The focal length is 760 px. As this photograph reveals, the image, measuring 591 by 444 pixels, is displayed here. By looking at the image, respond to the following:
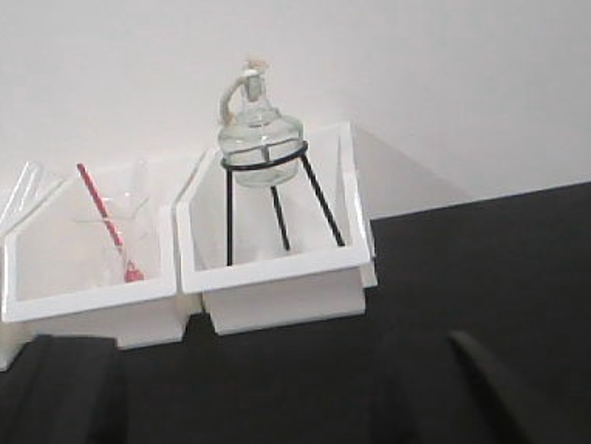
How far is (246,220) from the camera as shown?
76.9cm

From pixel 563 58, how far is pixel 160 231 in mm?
438

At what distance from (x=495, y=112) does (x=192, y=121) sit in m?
0.316

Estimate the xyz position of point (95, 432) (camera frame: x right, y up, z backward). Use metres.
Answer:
(-0.024, -0.025, -0.093)

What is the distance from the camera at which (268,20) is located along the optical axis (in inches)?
30.20

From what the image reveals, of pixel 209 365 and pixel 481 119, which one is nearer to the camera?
pixel 209 365

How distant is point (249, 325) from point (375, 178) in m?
0.255

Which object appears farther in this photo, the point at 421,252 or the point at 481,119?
the point at 481,119

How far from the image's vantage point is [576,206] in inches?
30.14

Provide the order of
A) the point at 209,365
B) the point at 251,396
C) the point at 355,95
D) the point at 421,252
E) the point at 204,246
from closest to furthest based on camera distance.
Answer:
the point at 251,396
the point at 209,365
the point at 204,246
the point at 421,252
the point at 355,95

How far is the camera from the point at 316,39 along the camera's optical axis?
774mm

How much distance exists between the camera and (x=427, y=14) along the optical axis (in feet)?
2.500

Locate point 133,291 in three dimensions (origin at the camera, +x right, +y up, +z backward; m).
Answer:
(-0.133, -0.058, -0.627)

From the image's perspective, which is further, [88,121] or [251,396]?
[88,121]

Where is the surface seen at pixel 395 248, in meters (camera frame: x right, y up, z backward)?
(0.097, -0.026, -0.758)

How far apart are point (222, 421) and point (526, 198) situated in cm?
42.8

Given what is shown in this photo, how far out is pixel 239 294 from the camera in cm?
63.3

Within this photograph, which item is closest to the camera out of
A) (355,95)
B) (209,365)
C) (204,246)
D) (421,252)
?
(209,365)

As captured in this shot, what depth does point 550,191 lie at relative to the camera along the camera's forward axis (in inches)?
32.06

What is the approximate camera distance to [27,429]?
0.294 feet

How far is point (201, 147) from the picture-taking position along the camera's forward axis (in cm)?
82.2

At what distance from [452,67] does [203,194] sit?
28.9 cm

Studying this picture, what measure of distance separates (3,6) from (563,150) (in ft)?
1.965
